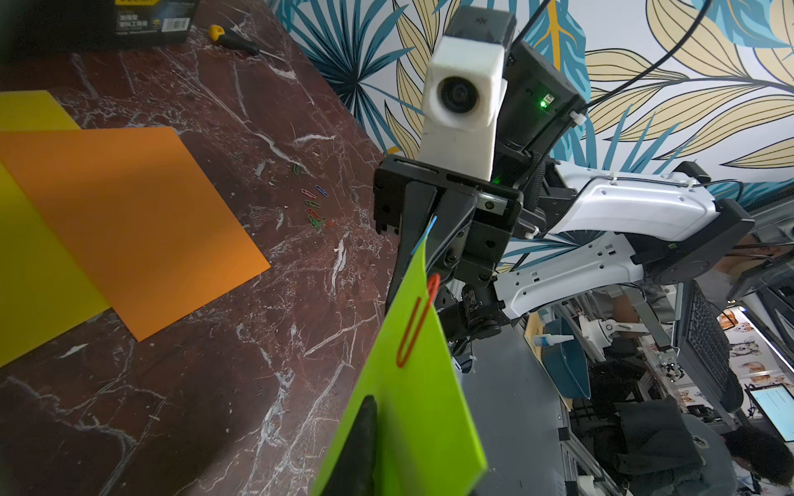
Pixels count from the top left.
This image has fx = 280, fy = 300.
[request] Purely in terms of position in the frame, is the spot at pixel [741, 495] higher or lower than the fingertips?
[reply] Lower.
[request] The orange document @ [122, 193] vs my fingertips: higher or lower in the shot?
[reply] Higher.
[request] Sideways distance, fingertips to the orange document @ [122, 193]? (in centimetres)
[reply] Left 28.7 centimetres.
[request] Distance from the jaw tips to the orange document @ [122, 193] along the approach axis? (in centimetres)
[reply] ~22.1 centimetres.
